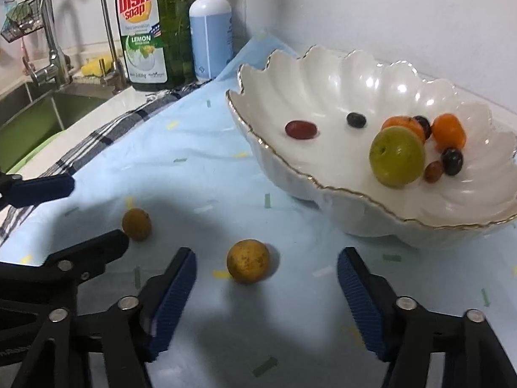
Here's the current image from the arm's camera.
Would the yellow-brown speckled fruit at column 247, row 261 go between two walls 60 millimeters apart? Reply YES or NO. YES
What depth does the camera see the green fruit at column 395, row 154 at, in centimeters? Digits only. 18.4
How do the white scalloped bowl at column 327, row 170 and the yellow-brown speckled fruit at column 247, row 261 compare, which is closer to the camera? yellow-brown speckled fruit
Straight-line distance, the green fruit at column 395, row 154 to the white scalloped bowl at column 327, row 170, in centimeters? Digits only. 6.1
